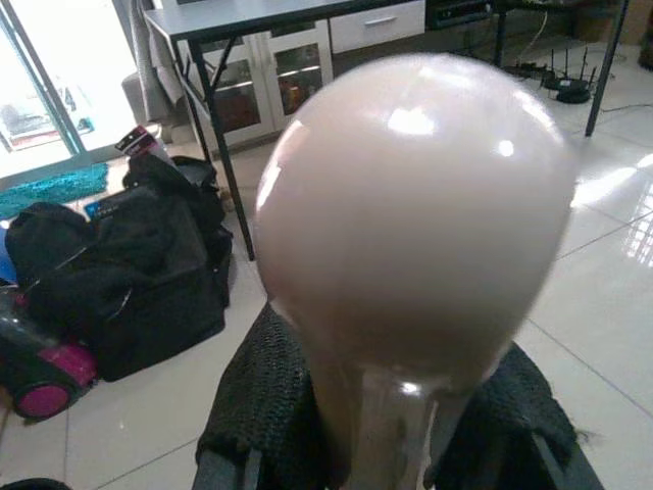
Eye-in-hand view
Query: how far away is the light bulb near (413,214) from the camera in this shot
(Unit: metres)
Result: about 0.046 m
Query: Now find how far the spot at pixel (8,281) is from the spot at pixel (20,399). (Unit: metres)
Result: about 0.251 m
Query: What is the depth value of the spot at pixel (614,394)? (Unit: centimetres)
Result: about 82.8 cm
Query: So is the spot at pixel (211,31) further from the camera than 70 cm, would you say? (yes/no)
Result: yes
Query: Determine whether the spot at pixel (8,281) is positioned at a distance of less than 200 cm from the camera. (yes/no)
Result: yes
